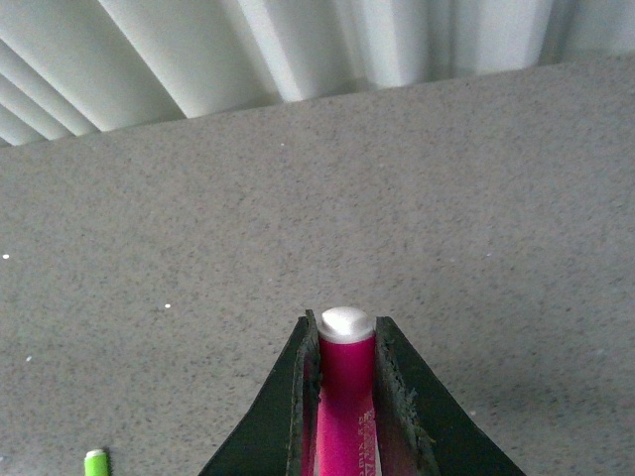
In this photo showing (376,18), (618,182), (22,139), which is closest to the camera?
(618,182)

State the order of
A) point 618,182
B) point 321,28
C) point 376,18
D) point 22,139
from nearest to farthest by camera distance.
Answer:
point 618,182 → point 376,18 → point 321,28 → point 22,139

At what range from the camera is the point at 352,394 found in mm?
94

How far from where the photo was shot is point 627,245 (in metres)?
0.292

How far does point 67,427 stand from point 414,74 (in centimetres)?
47.6

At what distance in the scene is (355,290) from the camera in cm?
33.1

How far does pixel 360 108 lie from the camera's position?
430mm

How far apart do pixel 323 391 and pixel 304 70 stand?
406 mm

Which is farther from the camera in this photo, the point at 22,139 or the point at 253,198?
the point at 22,139

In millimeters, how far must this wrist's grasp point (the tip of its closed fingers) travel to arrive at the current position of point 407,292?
229

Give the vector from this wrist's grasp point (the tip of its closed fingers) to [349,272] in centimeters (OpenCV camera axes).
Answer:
(2.0, 0.3, 24.0)

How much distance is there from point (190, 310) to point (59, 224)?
23.2cm

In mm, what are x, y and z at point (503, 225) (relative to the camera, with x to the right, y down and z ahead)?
(153, -14, 324)

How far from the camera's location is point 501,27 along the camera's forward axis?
366 millimetres

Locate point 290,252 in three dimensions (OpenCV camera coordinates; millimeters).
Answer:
(-25, 9, 366)

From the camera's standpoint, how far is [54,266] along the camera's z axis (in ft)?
1.433

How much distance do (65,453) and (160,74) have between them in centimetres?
38.3

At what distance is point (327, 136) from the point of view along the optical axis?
42.3 centimetres

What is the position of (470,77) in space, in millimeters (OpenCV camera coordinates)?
(161, -174, 412)

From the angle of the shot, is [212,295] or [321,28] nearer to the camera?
[212,295]

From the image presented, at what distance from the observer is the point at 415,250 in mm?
334

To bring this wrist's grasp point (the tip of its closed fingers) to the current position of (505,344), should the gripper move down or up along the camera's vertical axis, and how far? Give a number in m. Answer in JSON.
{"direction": "down", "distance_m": 0.050}

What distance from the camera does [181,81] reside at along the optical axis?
0.450 meters

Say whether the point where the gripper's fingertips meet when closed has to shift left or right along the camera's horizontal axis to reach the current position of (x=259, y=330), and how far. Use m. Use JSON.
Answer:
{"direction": "left", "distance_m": 0.057}

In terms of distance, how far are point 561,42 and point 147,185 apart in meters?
0.464
